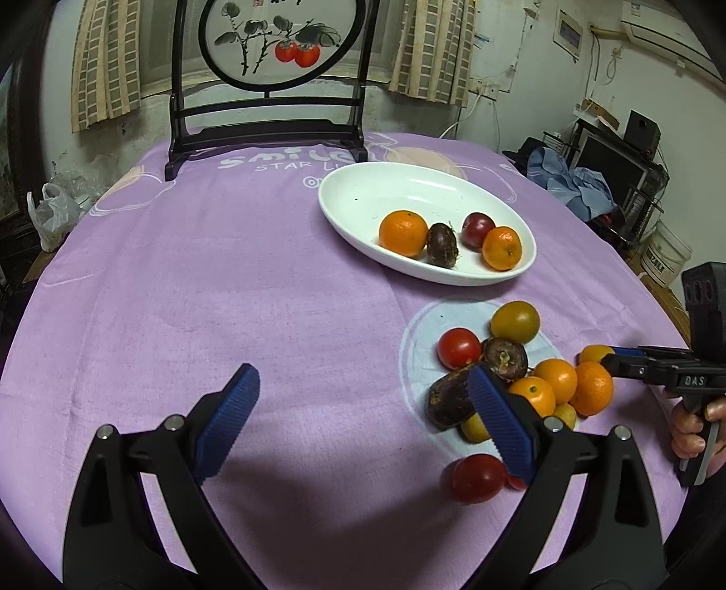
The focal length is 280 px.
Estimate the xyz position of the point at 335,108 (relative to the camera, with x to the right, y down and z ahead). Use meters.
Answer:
(-0.111, -0.726, 0.957)

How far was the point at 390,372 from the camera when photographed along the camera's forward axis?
7.04 inches

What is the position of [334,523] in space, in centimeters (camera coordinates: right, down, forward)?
(-1.5, 12.0, 10.4)

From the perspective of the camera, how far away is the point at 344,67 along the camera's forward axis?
0.847 m

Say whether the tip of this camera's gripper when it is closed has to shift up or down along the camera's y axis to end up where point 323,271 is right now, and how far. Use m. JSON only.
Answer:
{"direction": "up", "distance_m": 0.050}

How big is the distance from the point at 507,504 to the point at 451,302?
0.171 meters

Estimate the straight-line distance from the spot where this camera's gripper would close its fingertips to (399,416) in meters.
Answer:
0.055

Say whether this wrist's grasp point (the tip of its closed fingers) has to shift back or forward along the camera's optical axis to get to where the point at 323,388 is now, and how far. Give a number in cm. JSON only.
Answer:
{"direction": "forward", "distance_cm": 3.3}

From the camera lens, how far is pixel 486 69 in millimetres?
916

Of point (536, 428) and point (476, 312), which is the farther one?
point (476, 312)

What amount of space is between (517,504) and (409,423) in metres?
0.093

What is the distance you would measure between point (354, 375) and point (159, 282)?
0.600 ft

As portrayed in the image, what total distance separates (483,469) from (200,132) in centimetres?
59.5

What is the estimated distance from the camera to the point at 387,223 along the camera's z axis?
0.239 meters

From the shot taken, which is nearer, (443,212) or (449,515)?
(449,515)

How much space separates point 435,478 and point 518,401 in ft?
0.281

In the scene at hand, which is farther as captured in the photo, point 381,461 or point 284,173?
point 284,173

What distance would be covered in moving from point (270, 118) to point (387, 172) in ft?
2.744

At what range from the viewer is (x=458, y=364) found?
172 millimetres

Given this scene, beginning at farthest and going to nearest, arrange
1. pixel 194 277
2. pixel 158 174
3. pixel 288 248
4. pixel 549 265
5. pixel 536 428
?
1. pixel 158 174
2. pixel 549 265
3. pixel 288 248
4. pixel 194 277
5. pixel 536 428

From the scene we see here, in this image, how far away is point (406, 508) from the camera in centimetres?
11.4

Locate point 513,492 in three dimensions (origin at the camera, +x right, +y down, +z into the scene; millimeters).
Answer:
(93, 126, 118)

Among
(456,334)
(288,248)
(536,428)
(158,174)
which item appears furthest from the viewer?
(158,174)

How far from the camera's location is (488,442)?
14.5 cm

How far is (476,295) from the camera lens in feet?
0.804

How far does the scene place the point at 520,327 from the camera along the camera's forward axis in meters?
0.188

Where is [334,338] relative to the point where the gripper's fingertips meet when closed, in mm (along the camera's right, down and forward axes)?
(-20, 0, 62)
